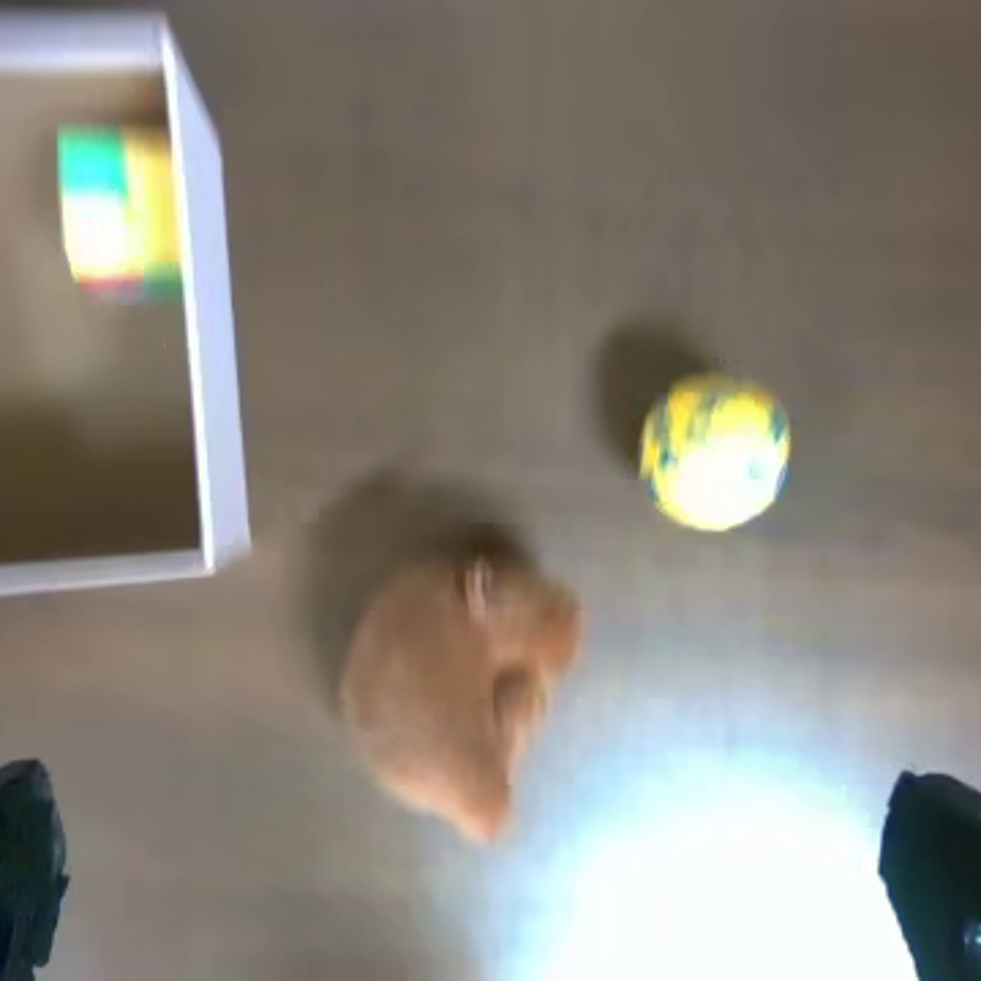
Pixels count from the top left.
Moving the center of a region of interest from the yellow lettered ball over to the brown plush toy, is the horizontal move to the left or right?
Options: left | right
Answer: left
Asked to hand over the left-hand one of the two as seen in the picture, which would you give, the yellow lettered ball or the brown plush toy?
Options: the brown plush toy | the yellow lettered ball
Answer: the brown plush toy
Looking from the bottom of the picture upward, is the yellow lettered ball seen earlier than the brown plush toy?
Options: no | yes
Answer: no
